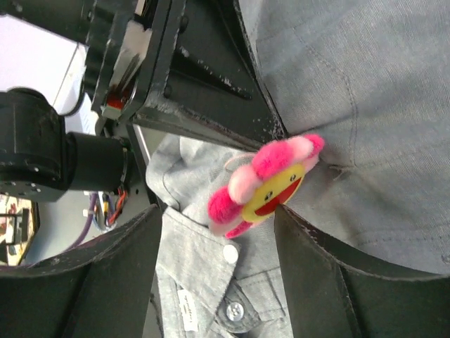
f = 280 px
Prompt: When the pale button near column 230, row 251 is moved to the pink brooch, is the motion up or down in the image?
A) up
B) down
Response: A

Prompt: In the camera view, which way is the garment near column 354, row 70 from the pink brooch: left or right?
A) left
B) right
Response: B

Prompt: The garment near column 354, row 70 is fixed in place; which horizontal direction should the pale button be shifted to reach it?
A) left
B) right
Response: B

Prompt: Tell me whether the pale button has to head closer to the camera or farther from the camera to reach the pink brooch.
A) farther
B) closer
Response: B

Prompt: For the pale button to reach the garment near column 354, row 70, which vertical direction in the image does it need to move?
A) down
B) up
Response: B

